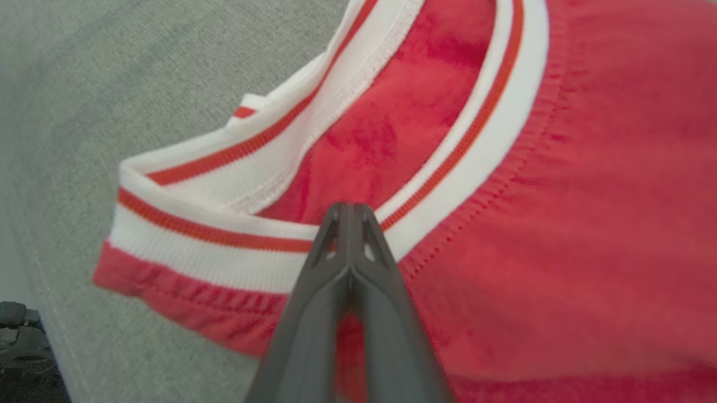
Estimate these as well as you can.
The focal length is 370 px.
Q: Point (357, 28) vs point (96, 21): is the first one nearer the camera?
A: yes
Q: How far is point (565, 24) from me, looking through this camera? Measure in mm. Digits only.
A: 109
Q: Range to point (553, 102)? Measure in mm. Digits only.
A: 104
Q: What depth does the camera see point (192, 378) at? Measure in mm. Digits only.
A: 103
